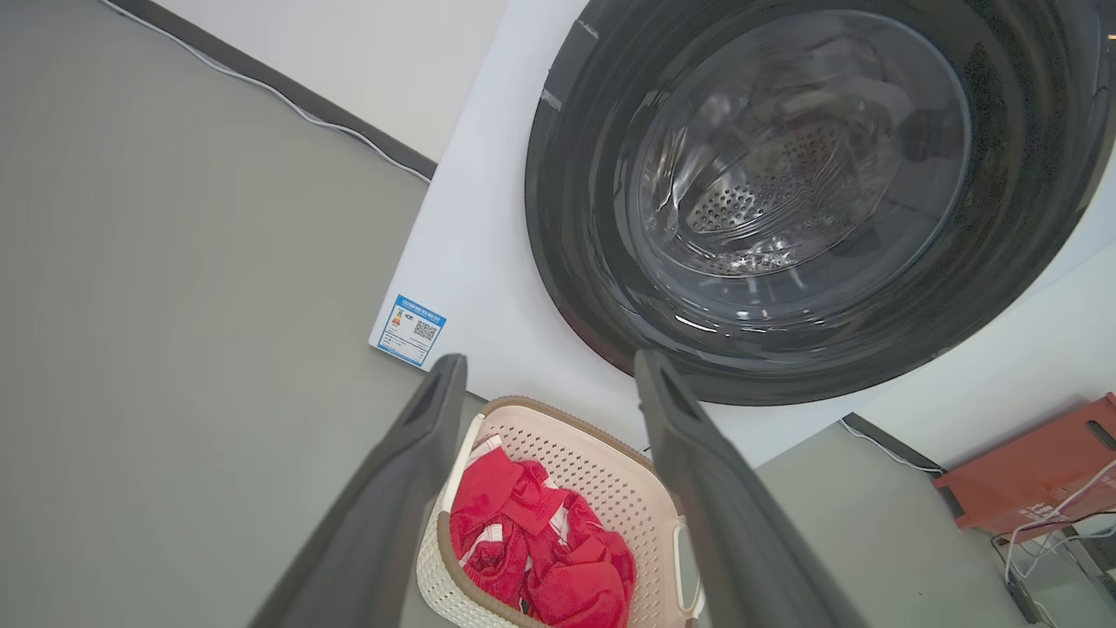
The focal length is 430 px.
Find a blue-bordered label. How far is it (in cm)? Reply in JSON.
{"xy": [412, 328], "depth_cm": 54.4}
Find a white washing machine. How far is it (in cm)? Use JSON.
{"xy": [765, 188], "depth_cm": 41.4}
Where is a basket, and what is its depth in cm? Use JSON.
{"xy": [595, 465], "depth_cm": 56.6}
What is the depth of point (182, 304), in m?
0.490
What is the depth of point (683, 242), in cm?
45.4
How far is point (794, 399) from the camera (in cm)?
51.0
